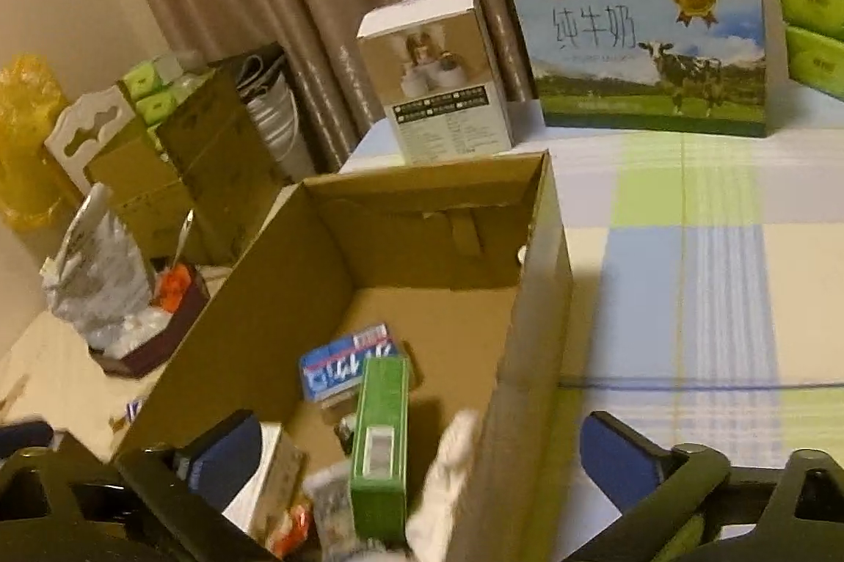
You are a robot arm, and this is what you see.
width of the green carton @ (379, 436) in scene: 30 mm
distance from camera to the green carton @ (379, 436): 312 mm
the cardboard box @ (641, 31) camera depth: 498 mm
